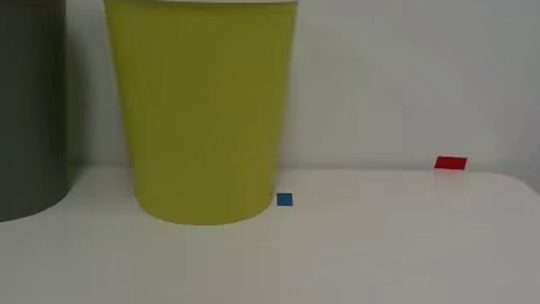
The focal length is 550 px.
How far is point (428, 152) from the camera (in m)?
0.77
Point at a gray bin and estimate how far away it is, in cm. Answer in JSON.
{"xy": [6, 105], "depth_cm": 52.4}
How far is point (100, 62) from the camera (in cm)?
68.9
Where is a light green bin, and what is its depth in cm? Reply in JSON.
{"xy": [206, 105], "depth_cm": 52.4}
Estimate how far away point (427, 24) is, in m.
0.69
